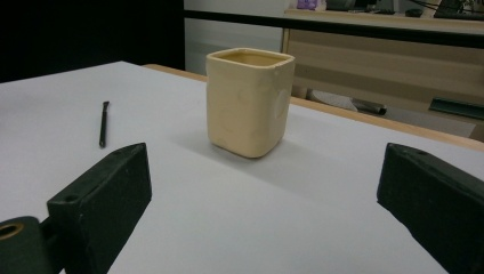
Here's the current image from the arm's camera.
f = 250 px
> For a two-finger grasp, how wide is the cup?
That'd be about 3.8 inches.
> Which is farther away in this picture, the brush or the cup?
The brush sits farther back.
